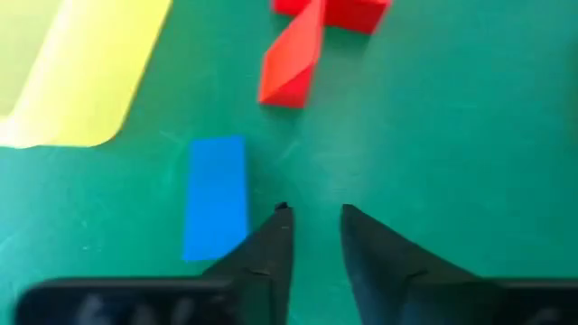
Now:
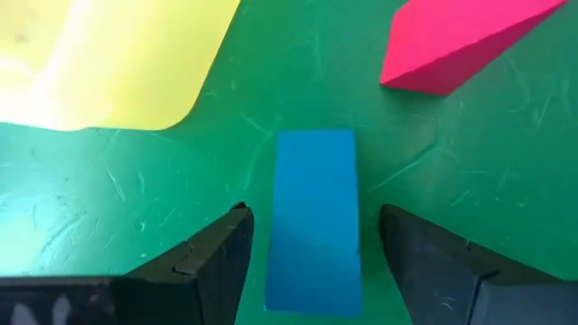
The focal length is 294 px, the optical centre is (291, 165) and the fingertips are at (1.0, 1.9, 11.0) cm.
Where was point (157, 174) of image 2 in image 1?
[93, 181]
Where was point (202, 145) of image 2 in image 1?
[129, 155]
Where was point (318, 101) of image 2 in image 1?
[217, 116]
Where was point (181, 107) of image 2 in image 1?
[110, 127]
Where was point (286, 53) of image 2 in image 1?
[192, 84]
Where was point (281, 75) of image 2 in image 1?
[189, 100]
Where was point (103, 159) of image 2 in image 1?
[44, 172]
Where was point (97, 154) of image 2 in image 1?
[39, 168]
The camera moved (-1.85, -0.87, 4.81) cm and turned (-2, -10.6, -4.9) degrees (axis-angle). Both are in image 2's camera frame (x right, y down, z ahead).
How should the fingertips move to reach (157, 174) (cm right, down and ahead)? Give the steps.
In image 1: (93, 181)
Lens distortion: small
Corrected for the turn = (93, 181) rotated by (2, 10.6, 4.9) degrees = (164, 157)
Disparity in y = 157 - 174 = -17 px
Pixels from centre = 157 - 165 = -8 px
Depth = (focal length * move down - pixels from centre * move ahead) / disparity = (294 * (-0.87) - (-8) * 4.81) / (-17) = (-255.78 - (-38.48)) / (-17) = -217.3 / (-17) = 12.8 cm
Right of the camera = (x - centre x) * depth / focal length = (157 - 291) * 12.8 / 294 = -5.8 cm
Down from the camera = (y - centre y) * depth / focal length = (174 - 165) * 12.8 / 294 = 0.4 cm
From the fingertips = (right, down, depth) - fingertips = (-5.8, 0.4, 12.8) - (1.0, 1.9, 11.0) = (-6.8, -1.5, 1.8) cm
Would closing now pinch that exact spot? no
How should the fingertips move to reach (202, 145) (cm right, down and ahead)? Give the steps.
In image 1: (129, 155)
Lens distortion: small, but the shift is too small to rely on once the turn is undone
Estimated depth ≈ 12.2 cm
Right of the camera = (x - centre x) * depth / focal length = (202 - 291) * 12.2 / 294 = -3.7 cm
Down from the camera = (y - centre y) * depth / focal length = (145 - 165) * 12.2 / 294 = -0.8 cm
From the fingertips = (right, down, depth) - fingertips = (-3.7, -0.8, 12.2) - (1.0, 1.9, 11.0) = (-4.7, -2.7, 1.2) cm
Would closing now pinch that exact spot? no
